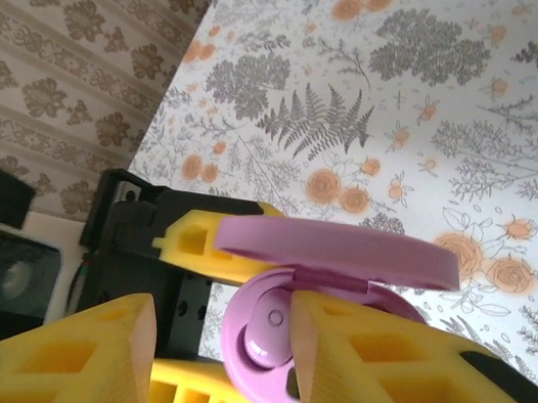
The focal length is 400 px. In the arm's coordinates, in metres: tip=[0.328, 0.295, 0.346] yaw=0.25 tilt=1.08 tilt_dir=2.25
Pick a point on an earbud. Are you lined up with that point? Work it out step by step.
Earbud: pixel (268, 348)
Spot straight below the gripper: (275, 318)
Offset right in the picture ≈ -0.004 m
Offset up in the picture ≈ -0.007 m
Picture right, in the arm's axes = (cos(yaw), sin(yaw)) = (cos(0.25), sin(0.25)) = (0.969, 0.247)
Picture up, in the arm's axes = (-sin(yaw), cos(yaw)) = (-0.247, 0.969)
Move = offset right × picture right + offset up × picture up = -0.004 × (0.969, 0.247) + (-0.007) × (-0.247, 0.969) = (-0.002, -0.008) m
New position = tip + move = (0.328, 0.295) + (-0.002, -0.008) = (0.326, 0.287) m
Distance to move = √((-0.002)² + (-0.008)²) = 0.008 m
Lined up (within 0.02 m)? 0.008 < 0.02, so yes
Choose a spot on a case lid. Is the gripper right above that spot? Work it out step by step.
Case lid: pixel (352, 251)
Spot straight below the gripper: (275, 318)
Offset right in the picture ≈ 0.031 m
Offset up in the picture ≈ 0.009 m
Picture right, in the arm's axes = (cos(yaw), sin(yaw)) = (cos(0.25), sin(0.25)) = (0.969, 0.247)
Picture up, in the arm's axes = (-sin(yaw), cos(yaw)) = (-0.247, 0.969)
Move = offset right × picture right + offset up × picture up = 0.031 × (0.969, 0.247) + 0.009 × (-0.247, 0.969) = (0.028, 0.016) m
New position = tip + move = (0.328, 0.295) + (0.028, 0.016) = (0.356, 0.311) m
Distance to move = √(0.028² + 0.016²) = 0.032 m
Lined up (within 0.02 m)? 0.032 ≥ 0.02, so no
